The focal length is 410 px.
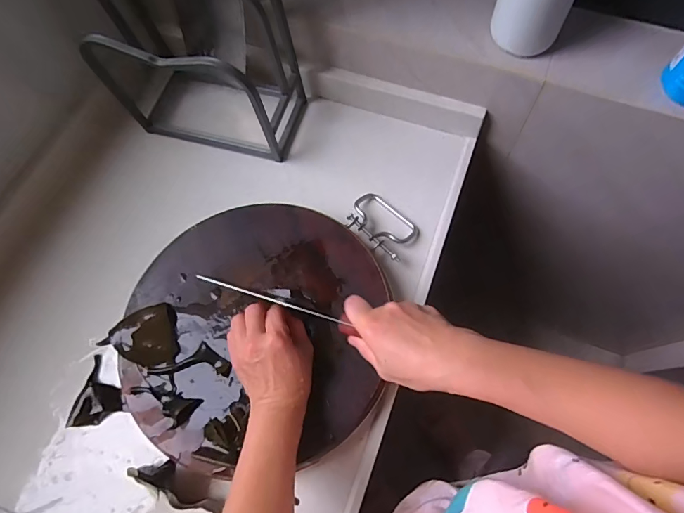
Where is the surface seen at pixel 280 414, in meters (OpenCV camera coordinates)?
(-0.056, 0.146, 0.383)

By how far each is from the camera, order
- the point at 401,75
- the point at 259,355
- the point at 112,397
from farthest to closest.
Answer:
the point at 401,75, the point at 112,397, the point at 259,355

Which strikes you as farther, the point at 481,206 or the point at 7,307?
the point at 481,206

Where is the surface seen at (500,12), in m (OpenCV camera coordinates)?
(0.187, -0.287, 0.465)

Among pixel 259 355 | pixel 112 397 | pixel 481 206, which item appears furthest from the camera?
pixel 481 206

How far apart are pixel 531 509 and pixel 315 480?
10.59 inches

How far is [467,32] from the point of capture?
510mm

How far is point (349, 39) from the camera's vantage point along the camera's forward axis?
1.848 feet

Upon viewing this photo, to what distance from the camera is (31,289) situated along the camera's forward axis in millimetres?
558

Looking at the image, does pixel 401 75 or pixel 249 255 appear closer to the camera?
pixel 249 255

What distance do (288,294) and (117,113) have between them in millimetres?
414

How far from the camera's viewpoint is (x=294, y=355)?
1.325 feet

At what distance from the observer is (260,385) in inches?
15.82

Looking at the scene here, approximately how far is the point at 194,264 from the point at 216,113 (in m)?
0.28

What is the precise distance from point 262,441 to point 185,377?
13.9cm

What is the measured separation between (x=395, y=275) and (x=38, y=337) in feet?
1.50

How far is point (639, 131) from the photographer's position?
1.551 ft

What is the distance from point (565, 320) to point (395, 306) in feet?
2.81

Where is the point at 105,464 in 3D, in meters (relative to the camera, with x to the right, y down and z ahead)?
(-0.260, 0.231, 0.475)

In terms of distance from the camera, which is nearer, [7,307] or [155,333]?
[155,333]

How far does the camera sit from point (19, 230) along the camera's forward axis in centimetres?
55.9

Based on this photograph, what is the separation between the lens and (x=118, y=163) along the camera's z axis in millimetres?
636

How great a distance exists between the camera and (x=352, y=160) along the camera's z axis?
60.7 centimetres
